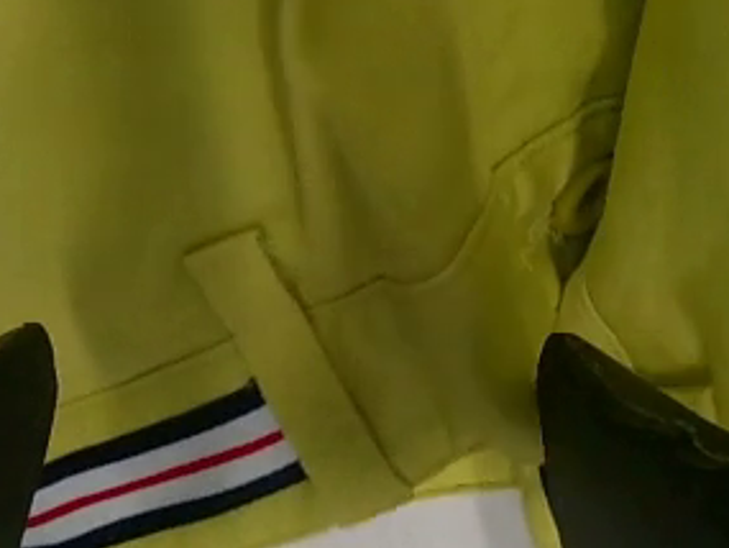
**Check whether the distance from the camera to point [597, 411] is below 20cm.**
Yes

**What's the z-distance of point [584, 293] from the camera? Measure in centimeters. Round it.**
18cm

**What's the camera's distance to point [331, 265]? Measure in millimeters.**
176mm

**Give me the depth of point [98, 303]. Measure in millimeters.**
180mm

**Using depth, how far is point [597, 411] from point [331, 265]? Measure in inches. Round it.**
3in

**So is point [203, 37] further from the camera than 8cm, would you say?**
Yes

